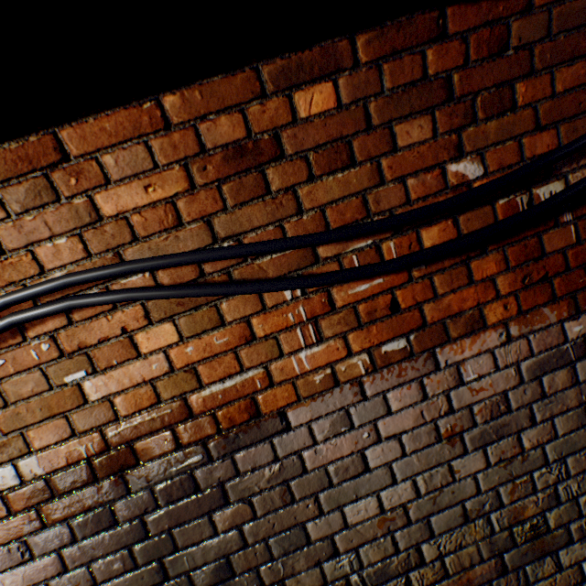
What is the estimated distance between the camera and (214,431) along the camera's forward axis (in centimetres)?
109

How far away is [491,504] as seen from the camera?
1206 millimetres

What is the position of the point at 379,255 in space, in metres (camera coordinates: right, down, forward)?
(0.32, -0.14, 1.09)

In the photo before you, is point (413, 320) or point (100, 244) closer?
point (100, 244)

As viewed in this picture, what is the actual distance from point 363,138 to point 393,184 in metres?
0.19

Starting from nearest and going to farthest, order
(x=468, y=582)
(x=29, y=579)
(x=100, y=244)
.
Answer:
(x=100, y=244)
(x=29, y=579)
(x=468, y=582)

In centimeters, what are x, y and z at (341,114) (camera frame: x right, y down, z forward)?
(16, -59, 98)

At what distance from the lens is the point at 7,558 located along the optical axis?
1.05 m

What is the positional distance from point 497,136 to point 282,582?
1.88m

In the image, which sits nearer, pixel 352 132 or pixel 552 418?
pixel 352 132

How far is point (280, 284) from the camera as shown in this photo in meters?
0.97

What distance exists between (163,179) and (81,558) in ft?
4.58

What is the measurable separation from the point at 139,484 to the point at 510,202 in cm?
174

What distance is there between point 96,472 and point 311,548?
34.0 inches

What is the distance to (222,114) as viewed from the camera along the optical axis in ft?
3.01

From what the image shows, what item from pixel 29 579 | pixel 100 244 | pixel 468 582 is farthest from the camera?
pixel 468 582

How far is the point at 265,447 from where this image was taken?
111 cm

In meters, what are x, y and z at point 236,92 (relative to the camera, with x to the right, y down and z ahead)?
(-0.17, -0.62, 0.90)

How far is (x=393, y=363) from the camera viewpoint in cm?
113

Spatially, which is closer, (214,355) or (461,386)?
(214,355)

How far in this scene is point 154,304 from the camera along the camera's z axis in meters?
1.02

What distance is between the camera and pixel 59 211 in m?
0.92

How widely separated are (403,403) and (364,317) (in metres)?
0.38
